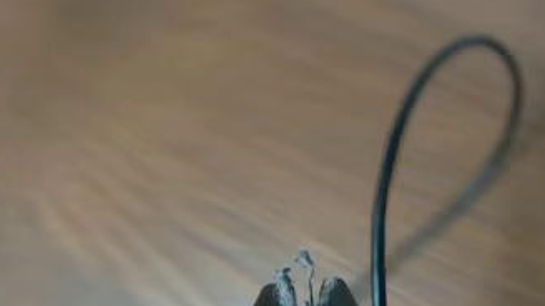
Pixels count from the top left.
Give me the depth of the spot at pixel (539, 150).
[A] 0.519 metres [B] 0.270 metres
B
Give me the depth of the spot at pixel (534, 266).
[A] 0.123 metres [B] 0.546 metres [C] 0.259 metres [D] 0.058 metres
C
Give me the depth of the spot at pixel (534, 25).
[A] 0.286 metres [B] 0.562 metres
A
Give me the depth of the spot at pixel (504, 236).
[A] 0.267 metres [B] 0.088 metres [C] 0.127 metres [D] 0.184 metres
A
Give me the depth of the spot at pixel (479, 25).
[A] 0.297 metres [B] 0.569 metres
A
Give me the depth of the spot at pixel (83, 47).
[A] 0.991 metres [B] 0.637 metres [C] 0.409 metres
C
